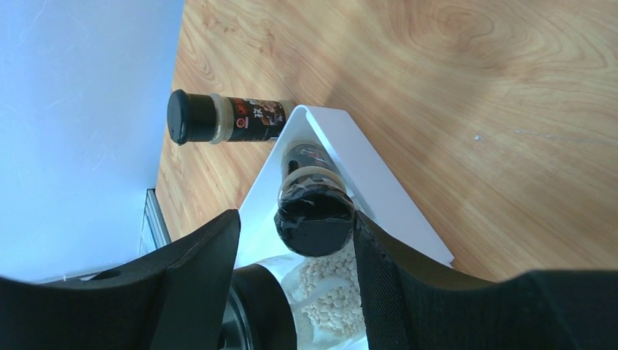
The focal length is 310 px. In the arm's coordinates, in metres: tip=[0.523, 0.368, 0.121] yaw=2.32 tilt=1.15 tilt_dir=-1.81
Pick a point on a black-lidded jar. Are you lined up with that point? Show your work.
Black-lidded jar: at (213, 118)
Going straight down, the gripper lands at: (308, 212)
Gap right in the image ≈ -0.108 m
Gap up in the image ≈ 0.060 m
Image right, in the arm's axes = (cos(yaw), sin(yaw)) = (cos(2.32), sin(2.32)) = (-0.681, 0.732)
Image up, in the arm's axes = (-sin(yaw), cos(yaw)) = (-0.732, -0.681)
Move = gap right × image right + gap up × image up = -0.108 × (-0.681, 0.732) + 0.060 × (-0.732, -0.681) = (0.030, -0.120) m
New position = tip + move = (0.523, 0.368) + (0.030, -0.120) = (0.553, 0.248) m
Distance to move = √(0.030² + (-0.120)²) = 0.124 m
Lined up (within 0.02 m)? 0.124 ≥ 0.02, so no
